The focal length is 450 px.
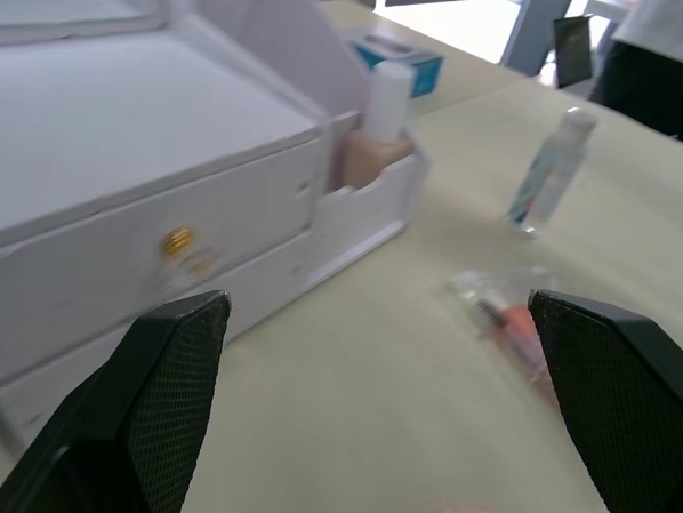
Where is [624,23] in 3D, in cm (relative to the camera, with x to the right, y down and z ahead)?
(57.1, -47.1, 89.8)

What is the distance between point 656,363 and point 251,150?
0.150 m

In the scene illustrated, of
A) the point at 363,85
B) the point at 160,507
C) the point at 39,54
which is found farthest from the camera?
the point at 363,85

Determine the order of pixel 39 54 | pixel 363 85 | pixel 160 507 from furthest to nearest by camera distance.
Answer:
pixel 363 85 > pixel 39 54 > pixel 160 507

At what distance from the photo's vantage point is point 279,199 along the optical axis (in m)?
0.196

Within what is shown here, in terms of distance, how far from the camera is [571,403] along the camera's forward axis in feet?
0.277

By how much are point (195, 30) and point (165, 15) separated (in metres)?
0.020

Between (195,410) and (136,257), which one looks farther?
(136,257)

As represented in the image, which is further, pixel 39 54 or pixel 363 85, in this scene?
pixel 363 85

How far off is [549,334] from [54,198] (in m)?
0.150

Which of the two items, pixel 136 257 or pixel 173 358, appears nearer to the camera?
pixel 173 358

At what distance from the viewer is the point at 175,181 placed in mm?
157

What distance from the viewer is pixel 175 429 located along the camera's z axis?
0.226 ft

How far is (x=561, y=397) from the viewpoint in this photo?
3.47 inches

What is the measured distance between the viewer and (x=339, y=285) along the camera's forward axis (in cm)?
30.0

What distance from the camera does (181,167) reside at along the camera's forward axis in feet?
0.532

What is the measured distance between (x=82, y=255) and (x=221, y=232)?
5.2cm

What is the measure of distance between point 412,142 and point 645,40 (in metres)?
0.868

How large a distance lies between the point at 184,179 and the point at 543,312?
12.4 centimetres

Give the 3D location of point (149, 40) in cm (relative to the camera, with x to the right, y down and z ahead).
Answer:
(-10.3, -11.5, 23.7)

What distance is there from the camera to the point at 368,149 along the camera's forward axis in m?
0.278

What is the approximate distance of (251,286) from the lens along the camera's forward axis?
215 mm

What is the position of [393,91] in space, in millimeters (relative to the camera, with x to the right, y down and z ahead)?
(30, -97, 264)
